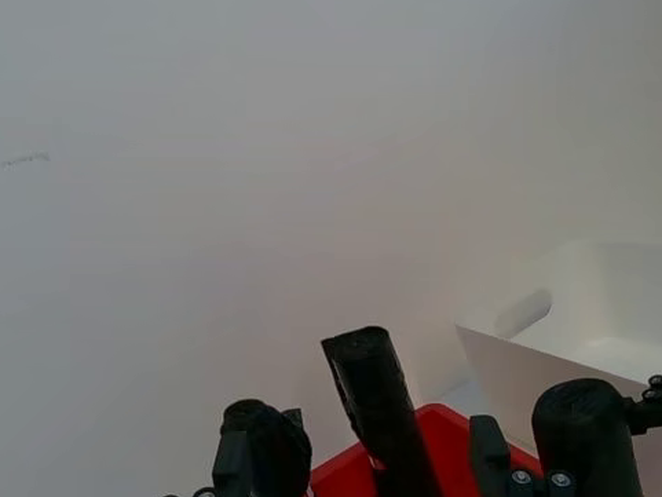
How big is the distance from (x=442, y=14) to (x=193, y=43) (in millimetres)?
246

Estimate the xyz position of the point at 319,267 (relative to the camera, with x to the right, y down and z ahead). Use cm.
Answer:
(-1.0, 1.8, 50.4)

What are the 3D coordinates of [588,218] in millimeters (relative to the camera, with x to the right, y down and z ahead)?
(311, -36, 651)

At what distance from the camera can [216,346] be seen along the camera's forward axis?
0.468 meters

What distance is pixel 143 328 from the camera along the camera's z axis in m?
0.440

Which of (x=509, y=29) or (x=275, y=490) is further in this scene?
(x=509, y=29)

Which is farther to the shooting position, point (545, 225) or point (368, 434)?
point (545, 225)

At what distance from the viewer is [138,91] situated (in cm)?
42.1

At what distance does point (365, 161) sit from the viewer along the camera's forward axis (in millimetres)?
512

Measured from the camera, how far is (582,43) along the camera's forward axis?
24.14 inches

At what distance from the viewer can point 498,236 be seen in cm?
59.3

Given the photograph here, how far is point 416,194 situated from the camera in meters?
0.540

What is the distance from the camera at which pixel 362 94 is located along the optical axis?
1.651 ft

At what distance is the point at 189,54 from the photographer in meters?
0.435

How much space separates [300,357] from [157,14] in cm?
31.2

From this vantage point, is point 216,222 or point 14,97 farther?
point 216,222

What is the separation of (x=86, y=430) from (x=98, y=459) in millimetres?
27

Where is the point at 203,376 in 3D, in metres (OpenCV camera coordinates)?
(-0.110, 0.110, 0.465)

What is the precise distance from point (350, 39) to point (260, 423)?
0.341 metres

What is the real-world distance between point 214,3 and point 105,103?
0.119m

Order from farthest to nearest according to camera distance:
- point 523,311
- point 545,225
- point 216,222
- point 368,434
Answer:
point 545,225
point 523,311
point 216,222
point 368,434

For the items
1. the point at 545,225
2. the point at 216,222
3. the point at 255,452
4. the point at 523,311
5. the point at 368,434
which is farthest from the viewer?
the point at 545,225

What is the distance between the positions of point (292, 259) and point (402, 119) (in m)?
0.173
